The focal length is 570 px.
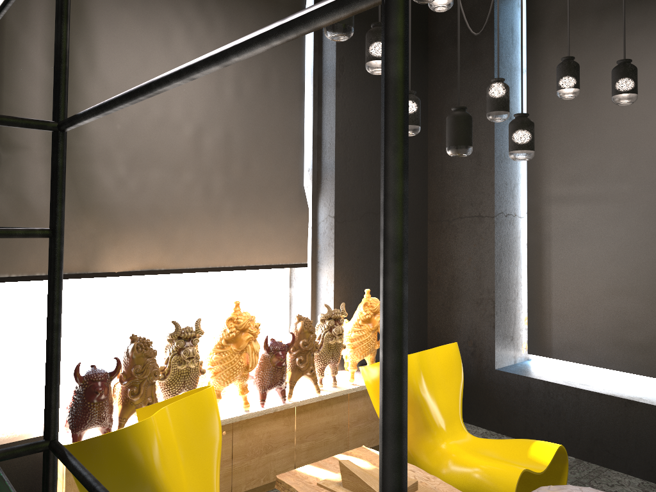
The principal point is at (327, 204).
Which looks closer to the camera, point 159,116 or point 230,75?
point 159,116

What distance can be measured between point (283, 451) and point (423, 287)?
2.03 meters

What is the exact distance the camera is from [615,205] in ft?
13.9

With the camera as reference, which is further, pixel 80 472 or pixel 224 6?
pixel 224 6

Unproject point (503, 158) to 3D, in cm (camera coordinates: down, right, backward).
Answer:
(-38, 144, -464)

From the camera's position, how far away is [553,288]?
4587mm

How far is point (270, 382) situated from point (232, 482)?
0.58m

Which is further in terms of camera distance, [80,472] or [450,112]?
[450,112]

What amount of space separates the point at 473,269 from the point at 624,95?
21468mm

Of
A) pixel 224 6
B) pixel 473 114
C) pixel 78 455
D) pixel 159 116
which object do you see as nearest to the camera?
pixel 78 455

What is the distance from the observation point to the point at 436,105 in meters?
5.02

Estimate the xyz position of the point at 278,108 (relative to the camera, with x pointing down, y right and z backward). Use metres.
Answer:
(-0.73, -0.37, -4.29)

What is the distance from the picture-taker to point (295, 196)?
14.3 feet

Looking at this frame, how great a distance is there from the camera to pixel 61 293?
0.60 m

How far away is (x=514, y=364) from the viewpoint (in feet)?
15.3

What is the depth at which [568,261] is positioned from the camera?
177 inches

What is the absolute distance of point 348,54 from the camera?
176 inches

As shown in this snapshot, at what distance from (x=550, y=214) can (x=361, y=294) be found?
168 centimetres

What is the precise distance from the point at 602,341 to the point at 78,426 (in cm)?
363

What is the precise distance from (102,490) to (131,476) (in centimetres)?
181

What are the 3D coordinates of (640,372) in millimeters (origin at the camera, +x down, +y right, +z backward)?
(1204, 2249, -4072)

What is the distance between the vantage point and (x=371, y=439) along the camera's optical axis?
3.98m

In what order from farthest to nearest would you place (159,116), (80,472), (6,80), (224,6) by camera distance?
1. (224,6)
2. (159,116)
3. (6,80)
4. (80,472)
